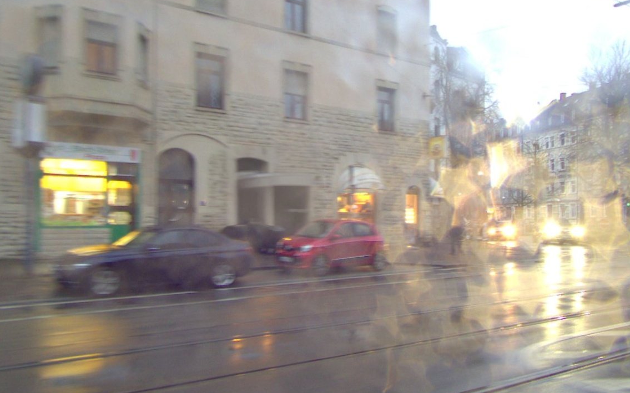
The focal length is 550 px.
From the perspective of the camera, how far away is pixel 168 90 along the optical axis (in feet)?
63.3

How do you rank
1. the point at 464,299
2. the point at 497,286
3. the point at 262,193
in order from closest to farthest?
the point at 464,299
the point at 497,286
the point at 262,193

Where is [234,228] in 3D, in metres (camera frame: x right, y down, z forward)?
(-2.92, 1.13, 19.77)

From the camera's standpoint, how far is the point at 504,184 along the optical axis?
53299mm

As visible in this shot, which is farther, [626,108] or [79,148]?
[626,108]

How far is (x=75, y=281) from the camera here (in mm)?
11195

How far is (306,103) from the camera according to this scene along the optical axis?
22808 mm

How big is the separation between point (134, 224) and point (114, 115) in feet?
11.5

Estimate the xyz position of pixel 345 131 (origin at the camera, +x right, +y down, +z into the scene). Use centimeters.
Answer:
(133, -275, 2397)

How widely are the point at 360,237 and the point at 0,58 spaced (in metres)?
11.9

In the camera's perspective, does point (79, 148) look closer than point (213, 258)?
No

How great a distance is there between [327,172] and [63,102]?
10.8 metres

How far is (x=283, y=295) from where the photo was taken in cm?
1526

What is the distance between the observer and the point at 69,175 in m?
20.5

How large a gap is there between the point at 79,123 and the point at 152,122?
2516 millimetres

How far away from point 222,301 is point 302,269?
3089 mm

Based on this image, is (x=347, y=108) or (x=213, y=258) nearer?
(x=213, y=258)

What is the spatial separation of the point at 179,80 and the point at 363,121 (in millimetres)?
8634

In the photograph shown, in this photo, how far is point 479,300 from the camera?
930 cm

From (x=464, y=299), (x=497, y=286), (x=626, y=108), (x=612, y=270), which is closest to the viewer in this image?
(x=464, y=299)

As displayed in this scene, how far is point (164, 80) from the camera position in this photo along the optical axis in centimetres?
1920

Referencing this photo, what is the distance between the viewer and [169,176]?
764 inches

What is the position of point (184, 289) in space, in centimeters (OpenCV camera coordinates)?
(-291, 198, 1204)
